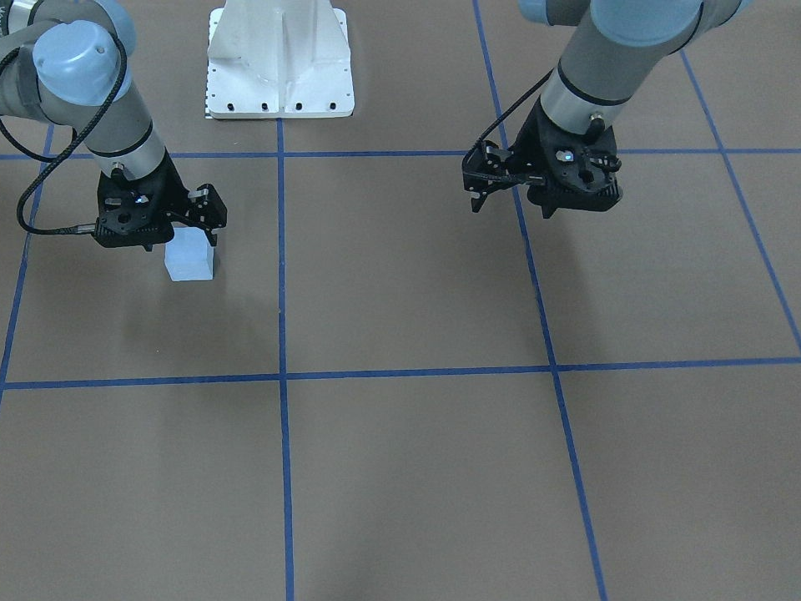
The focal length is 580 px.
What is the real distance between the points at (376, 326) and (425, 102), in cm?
46.4
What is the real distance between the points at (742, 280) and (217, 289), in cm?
84.3
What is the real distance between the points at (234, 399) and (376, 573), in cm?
29.7
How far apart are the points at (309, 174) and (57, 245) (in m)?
0.421
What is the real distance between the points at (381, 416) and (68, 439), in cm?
43.0
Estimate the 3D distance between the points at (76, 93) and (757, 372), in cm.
99.6
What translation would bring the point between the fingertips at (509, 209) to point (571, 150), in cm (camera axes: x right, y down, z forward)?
0.6, -2.9, -16.9
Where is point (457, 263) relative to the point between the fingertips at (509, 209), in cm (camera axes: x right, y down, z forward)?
-2.0, 5.4, 19.7
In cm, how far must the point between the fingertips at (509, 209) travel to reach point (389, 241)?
24.2
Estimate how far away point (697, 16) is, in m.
0.473
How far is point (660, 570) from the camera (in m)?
0.751
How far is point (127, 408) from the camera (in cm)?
80.7
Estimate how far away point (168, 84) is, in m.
1.055
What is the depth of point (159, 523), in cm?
74.7
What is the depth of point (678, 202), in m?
1.002
